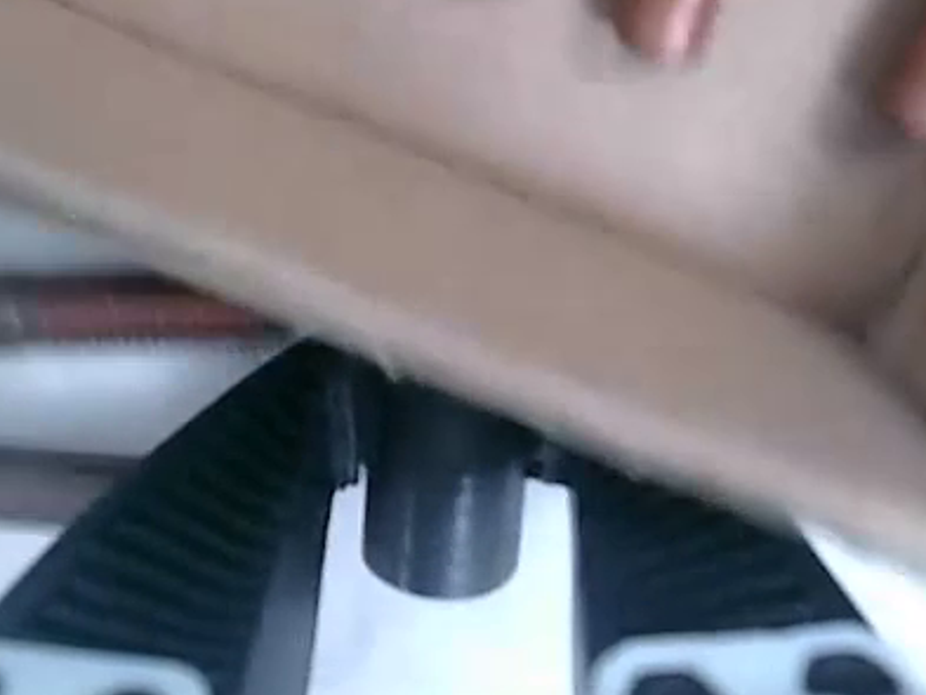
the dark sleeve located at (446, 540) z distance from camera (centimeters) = 11.9
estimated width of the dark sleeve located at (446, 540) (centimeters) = 1.8
